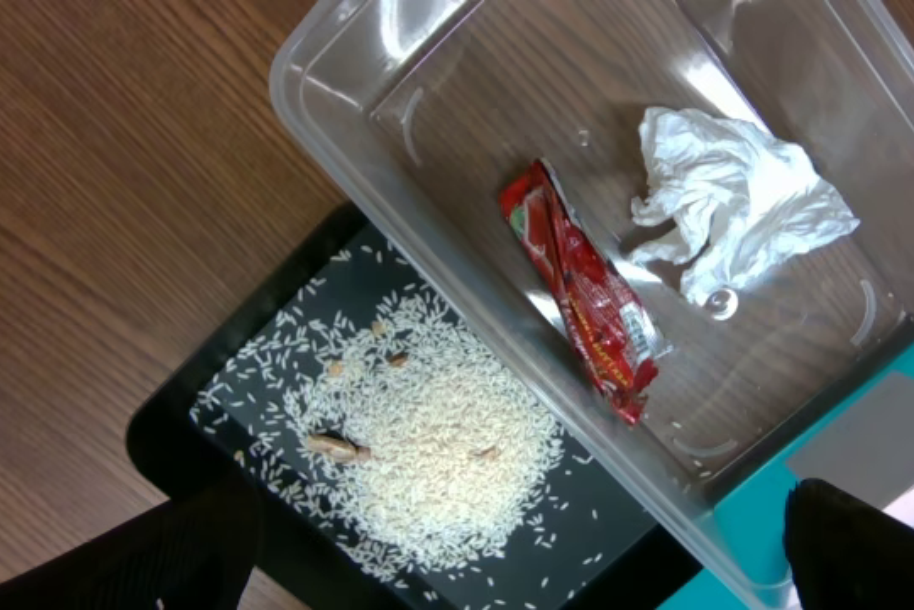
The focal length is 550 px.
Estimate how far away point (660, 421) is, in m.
0.33
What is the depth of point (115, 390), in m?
0.30
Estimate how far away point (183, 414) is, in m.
0.30
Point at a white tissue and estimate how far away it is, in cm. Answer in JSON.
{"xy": [745, 195], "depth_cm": 24.4}
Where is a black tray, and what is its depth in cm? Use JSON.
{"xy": [180, 454], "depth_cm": 29.6}
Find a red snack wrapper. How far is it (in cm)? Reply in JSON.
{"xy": [616, 339], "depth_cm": 28.7}
